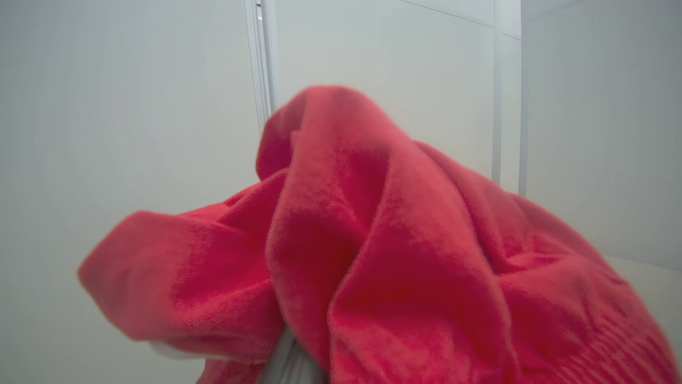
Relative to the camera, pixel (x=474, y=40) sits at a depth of 104 cm.
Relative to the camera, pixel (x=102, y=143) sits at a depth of 57 cm.
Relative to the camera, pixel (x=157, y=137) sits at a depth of 62 cm.
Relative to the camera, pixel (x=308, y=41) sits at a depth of 76 cm.
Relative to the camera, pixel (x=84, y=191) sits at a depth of 56 cm.
